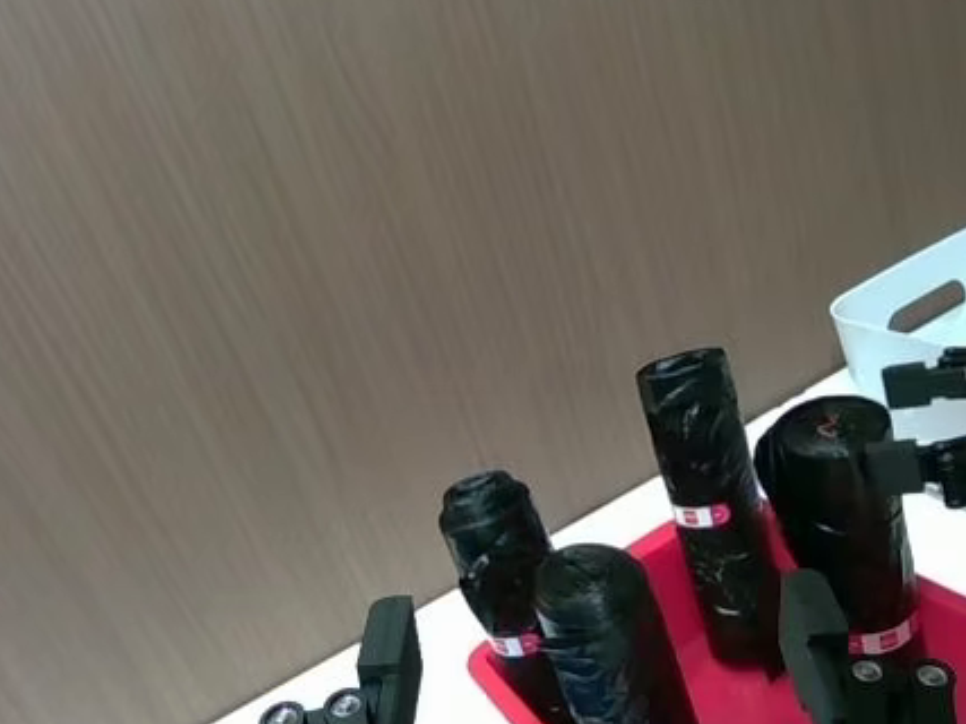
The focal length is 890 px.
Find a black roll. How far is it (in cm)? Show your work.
Position in the image: (607, 639)
Edges: (567, 699), (675, 659)
Size in the image = sqrt((675 - 567)^2 + (699 - 659)^2) = 115 px
Real size: about 4.1 cm
Depth = focal length * real size / size in the image = 890 * 4.1 / 115 = 31.7 cm
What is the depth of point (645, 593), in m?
0.30
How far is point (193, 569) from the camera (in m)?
0.53
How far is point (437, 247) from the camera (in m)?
0.56
